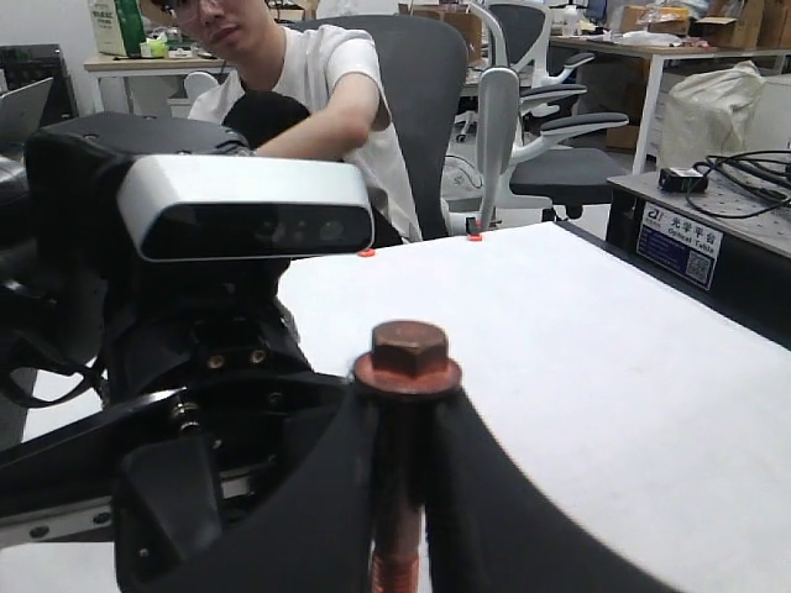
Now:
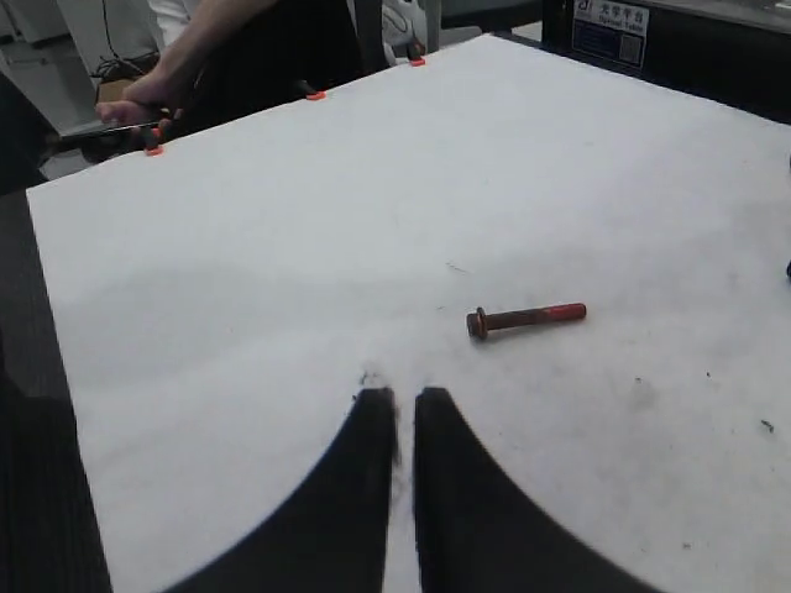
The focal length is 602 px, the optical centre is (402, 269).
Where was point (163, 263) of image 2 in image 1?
hidden
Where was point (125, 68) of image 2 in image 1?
hidden
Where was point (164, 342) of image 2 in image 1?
hidden
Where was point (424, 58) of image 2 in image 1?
[482, 235]
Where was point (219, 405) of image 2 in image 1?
out of view
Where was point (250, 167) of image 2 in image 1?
hidden
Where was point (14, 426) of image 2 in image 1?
out of view
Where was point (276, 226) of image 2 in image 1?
hidden
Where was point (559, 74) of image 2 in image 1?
[617, 281]
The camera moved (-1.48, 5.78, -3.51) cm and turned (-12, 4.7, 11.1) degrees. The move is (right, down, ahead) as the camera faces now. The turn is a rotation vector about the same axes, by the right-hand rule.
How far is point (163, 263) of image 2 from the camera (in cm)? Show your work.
In image 1: hidden, so can't triangulate
Depth: about 47.1 cm
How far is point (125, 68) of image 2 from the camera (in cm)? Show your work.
In image 1: hidden, so can't triangulate
Depth: about 244.8 cm
